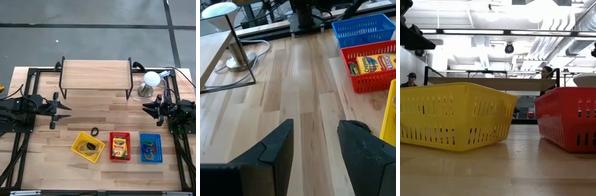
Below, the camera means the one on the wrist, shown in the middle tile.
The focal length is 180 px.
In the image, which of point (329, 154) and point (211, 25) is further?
point (211, 25)

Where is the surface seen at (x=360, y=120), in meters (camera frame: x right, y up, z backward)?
(0.115, -0.042, -0.321)

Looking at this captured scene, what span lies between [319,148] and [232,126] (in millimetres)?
195

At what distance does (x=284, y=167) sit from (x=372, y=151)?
3.5cm

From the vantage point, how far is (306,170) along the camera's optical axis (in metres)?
0.28

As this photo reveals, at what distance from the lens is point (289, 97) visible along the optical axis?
411 mm

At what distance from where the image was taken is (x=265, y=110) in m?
0.39

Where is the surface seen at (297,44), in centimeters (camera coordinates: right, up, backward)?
(-0.2, 18.2, -60.4)

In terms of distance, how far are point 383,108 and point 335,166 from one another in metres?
0.15

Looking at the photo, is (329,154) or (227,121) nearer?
(329,154)

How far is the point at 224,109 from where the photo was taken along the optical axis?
426 millimetres

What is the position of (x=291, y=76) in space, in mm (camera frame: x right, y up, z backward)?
(-18, 56, -470)

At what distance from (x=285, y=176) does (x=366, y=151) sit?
0.113ft

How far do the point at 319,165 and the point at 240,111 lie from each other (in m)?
0.23

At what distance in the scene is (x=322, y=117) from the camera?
345mm

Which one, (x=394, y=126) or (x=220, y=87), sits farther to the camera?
(x=220, y=87)

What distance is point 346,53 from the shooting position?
415 mm

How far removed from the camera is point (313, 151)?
11.63 inches

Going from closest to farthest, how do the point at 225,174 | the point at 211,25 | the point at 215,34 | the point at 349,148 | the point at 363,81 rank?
the point at 225,174 < the point at 349,148 < the point at 363,81 < the point at 215,34 < the point at 211,25

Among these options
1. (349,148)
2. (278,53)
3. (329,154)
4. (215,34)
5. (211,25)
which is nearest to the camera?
(349,148)

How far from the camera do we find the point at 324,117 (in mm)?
344

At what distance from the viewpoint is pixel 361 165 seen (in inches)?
2.96

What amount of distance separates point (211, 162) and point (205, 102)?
0.625 ft
